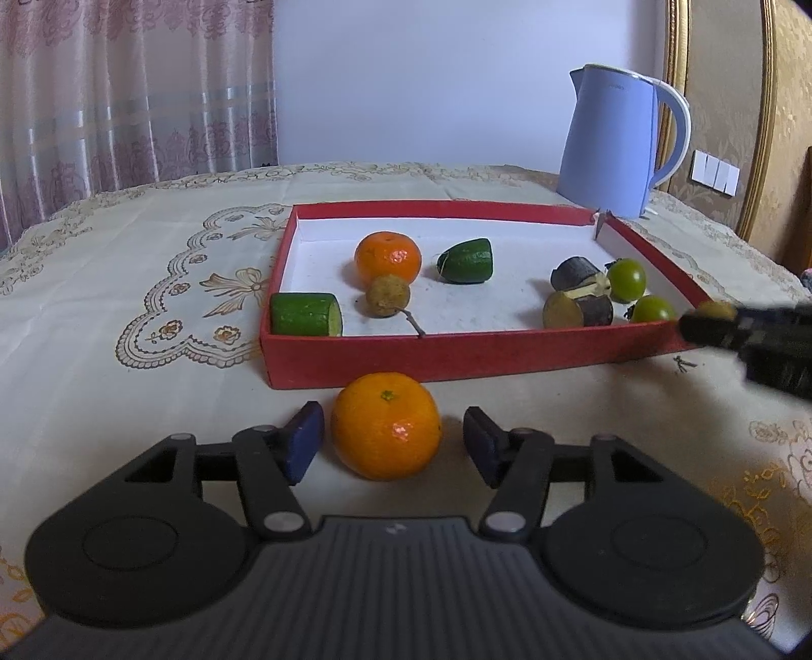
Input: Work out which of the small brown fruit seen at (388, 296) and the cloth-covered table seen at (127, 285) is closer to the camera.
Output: The small brown fruit is in front.
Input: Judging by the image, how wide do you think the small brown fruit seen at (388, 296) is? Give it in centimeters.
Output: Looks like 2.8 cm.
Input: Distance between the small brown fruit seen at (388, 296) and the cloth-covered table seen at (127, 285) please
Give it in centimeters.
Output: I'd say 22.1 cm.
